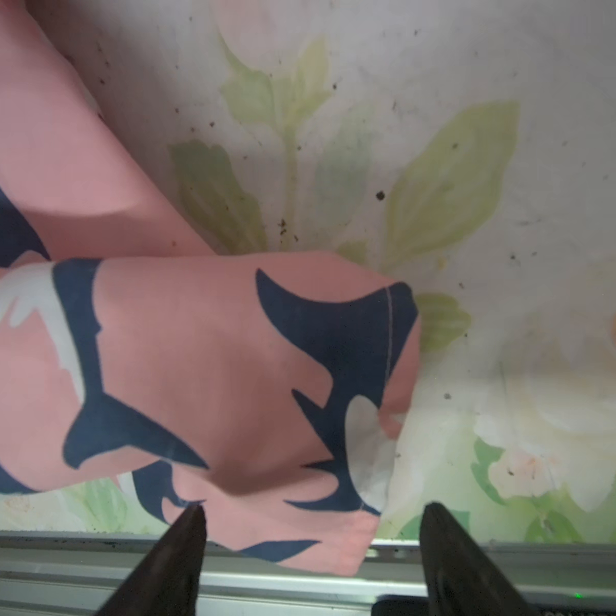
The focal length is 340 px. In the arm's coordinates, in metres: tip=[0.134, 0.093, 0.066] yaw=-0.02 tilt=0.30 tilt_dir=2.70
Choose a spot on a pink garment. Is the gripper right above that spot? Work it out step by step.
Pink garment: at (27, 370)
Going straight down, the gripper lands at: (327, 471)
Gap right in the image ≈ -0.079 m
Gap up in the image ≈ 0.035 m
Image right, in the arm's axes = (cos(yaw), sin(yaw)) = (cos(-0.02), sin(-0.02)) = (1.000, -0.020)
Image up, in the arm's axes = (-sin(yaw), cos(yaw)) = (0.020, 1.000)
Move = gap right * image right + gap up * image up = -0.079 * (1.000, -0.020) + 0.035 * (0.020, 1.000) = (-0.078, 0.037) m
Target = tip + move = (0.134, 0.093) + (-0.078, 0.037) = (0.056, 0.130) m
Length of the move = sqrt((-0.078)^2 + 0.037^2) = 0.086 m
Lined up (within 0.02 m)? 0.086 >= 0.02, so no
